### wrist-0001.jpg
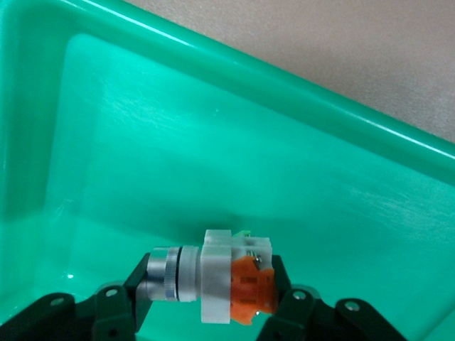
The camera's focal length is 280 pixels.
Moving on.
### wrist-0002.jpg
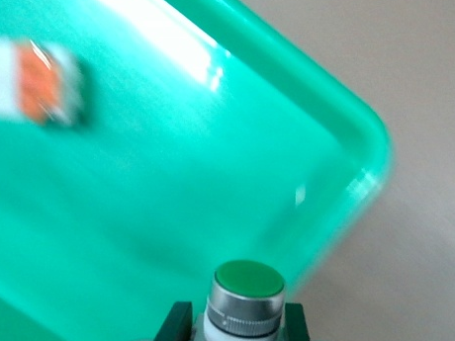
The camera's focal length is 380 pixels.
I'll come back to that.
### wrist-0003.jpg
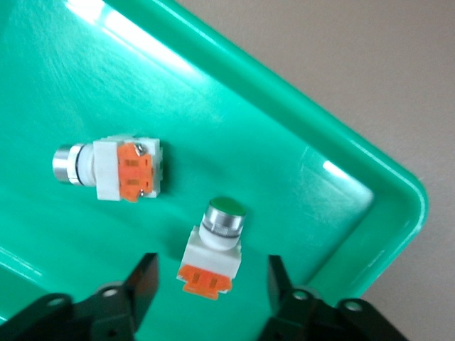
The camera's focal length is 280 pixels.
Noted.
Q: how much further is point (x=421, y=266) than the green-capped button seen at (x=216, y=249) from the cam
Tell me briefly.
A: My estimate is 0.034 metres.
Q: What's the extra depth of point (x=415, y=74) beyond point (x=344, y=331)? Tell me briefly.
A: I'd say 0.077 metres.
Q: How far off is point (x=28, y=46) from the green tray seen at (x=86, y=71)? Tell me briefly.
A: Looks like 0.038 metres.
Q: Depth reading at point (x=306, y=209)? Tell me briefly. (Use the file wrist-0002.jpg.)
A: About 0.220 metres.
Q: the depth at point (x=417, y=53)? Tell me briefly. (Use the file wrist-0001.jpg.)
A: The camera is 0.139 metres from point (x=417, y=53).
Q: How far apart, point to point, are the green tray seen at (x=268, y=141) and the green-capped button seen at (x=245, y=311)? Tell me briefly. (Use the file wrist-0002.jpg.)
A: Around 0.120 metres, point to point.
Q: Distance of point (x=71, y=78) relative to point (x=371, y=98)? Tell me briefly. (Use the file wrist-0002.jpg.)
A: roughly 0.167 metres
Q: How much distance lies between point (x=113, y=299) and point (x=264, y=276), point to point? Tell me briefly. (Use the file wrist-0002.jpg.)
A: Just about 0.146 metres.
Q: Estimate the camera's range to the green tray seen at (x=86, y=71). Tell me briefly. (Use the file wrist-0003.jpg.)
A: It's 0.179 metres away.
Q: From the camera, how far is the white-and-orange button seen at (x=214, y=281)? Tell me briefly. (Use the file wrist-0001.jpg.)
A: Approximately 0.124 metres.
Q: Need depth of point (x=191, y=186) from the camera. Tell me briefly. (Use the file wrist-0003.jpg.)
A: It's about 0.198 metres away.
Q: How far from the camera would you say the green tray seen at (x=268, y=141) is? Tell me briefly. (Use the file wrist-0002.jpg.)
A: About 0.226 metres from the camera.
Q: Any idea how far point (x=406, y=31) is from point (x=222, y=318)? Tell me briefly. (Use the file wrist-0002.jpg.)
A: Just about 0.184 metres.
